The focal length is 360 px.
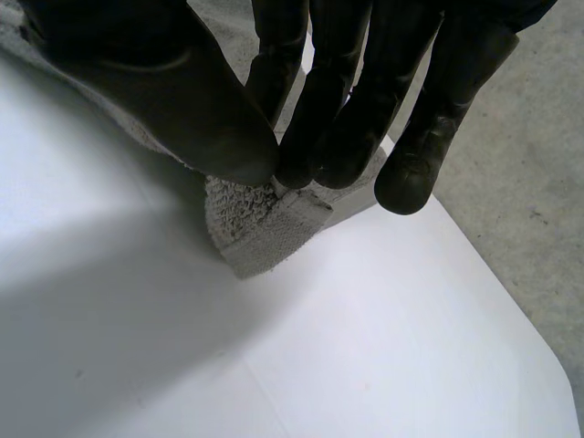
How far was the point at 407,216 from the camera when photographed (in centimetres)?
47.5

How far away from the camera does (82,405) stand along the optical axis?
128 mm

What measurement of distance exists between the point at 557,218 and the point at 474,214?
11.4cm

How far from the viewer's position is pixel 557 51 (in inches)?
20.01

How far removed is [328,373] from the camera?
0.718 feet

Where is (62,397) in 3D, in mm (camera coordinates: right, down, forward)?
(-80, 64, 125)

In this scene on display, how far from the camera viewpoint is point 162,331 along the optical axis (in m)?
0.16

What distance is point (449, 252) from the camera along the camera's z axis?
1.658 feet

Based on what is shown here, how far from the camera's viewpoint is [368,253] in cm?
34.1

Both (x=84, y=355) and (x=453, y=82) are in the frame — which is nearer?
(x=453, y=82)

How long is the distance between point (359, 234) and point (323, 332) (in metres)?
0.14

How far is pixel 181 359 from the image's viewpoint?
0.16 metres

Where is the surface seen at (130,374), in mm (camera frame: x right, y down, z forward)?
(-64, 64, 144)

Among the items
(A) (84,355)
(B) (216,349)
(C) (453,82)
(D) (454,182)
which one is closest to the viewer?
(C) (453,82)

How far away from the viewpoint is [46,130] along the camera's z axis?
0.18 meters

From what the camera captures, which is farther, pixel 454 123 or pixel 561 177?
pixel 561 177

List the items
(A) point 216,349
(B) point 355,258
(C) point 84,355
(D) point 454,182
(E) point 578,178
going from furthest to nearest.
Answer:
1. (D) point 454,182
2. (E) point 578,178
3. (B) point 355,258
4. (A) point 216,349
5. (C) point 84,355

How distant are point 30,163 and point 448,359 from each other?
34.9 cm

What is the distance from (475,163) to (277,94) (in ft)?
1.81

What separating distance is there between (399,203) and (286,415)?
0.440ft

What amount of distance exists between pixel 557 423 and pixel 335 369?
37.9cm

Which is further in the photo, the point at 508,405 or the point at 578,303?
the point at 578,303

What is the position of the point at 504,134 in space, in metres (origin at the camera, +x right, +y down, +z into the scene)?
(0.340, -0.129, 0.563)
